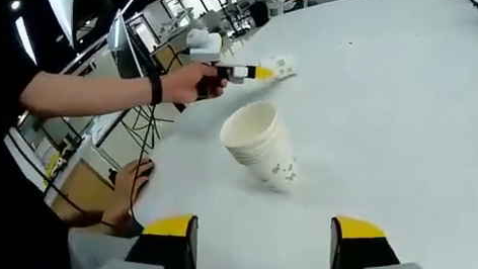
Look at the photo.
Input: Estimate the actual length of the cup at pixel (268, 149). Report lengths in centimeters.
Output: 12.5 cm
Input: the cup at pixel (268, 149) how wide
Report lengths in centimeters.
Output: 6.4 cm
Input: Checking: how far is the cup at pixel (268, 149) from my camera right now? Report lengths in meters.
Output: 0.230 m
